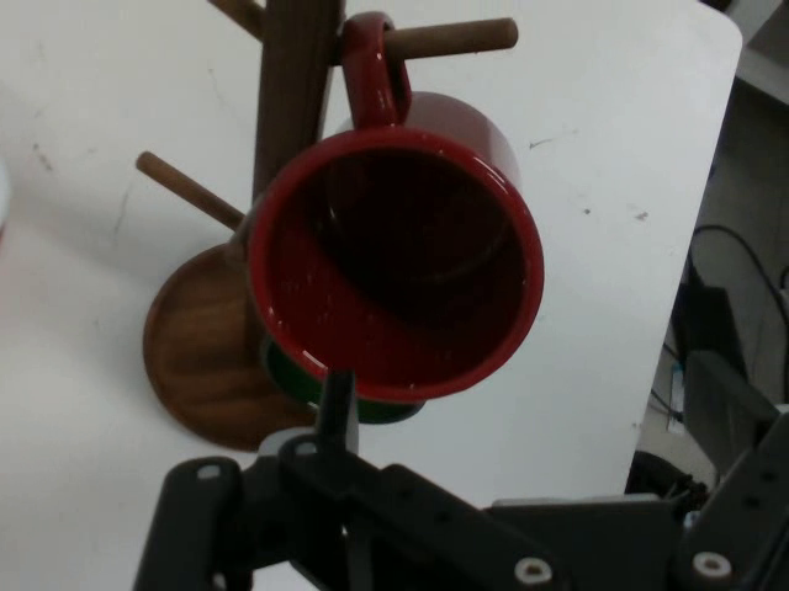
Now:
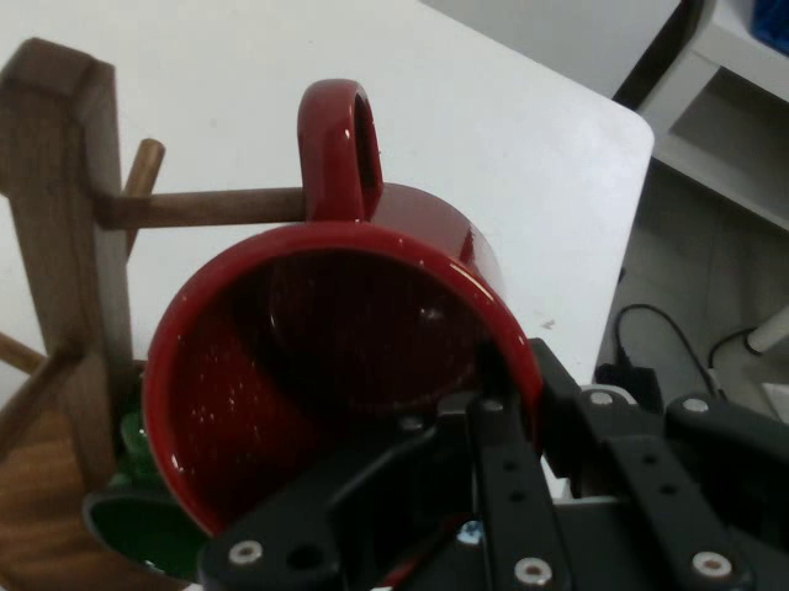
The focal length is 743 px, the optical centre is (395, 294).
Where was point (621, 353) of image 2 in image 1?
[693, 273]
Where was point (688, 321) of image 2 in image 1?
[761, 242]
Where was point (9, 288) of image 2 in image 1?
hidden
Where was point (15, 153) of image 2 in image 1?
out of view
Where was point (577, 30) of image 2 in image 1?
out of view
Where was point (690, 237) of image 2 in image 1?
[765, 158]
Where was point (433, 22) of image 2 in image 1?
out of view
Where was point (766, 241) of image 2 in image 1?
out of view
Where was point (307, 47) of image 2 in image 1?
out of view
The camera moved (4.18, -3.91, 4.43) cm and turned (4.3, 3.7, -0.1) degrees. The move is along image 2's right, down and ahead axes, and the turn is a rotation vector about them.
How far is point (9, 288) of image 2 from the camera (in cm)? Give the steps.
In image 1: hidden, so can't triangulate
Estimated depth ≈ 45.8 cm
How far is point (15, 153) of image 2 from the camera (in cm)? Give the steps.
In image 1: out of view, so can't triangulate
Estimated depth ≈ 17.3 cm
